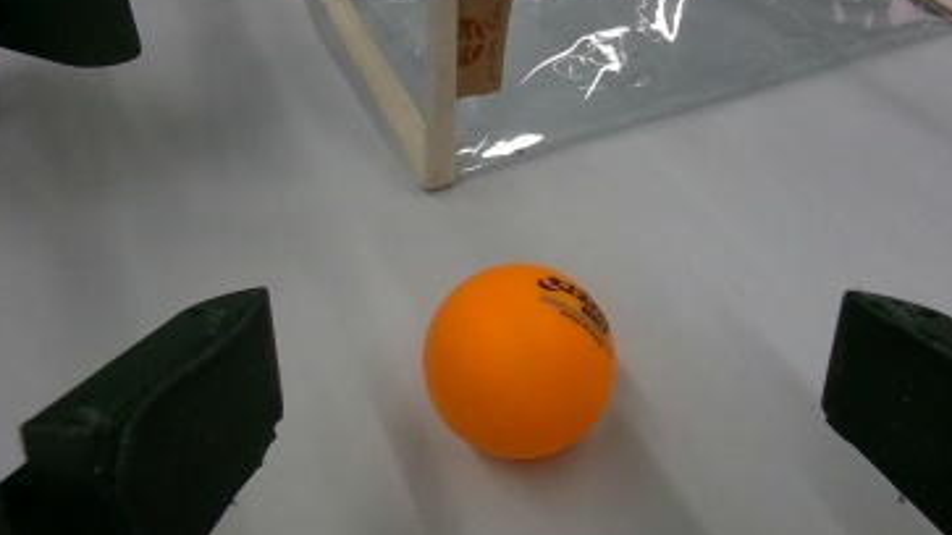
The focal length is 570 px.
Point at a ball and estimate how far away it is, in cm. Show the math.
Location: (517, 360)
Opposite edges: (451, 293), (588, 430)
Size in pixels = √((588 - 451)² + (430 - 293)²) = 194 px
Real size ≈ 3.8 cm
Depth = focal length × real size / size in pixels = 570 × 3.8 / 194 = 11.2 cm
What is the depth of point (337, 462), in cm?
12.6
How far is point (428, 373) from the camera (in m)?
0.114
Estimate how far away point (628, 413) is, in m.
0.133
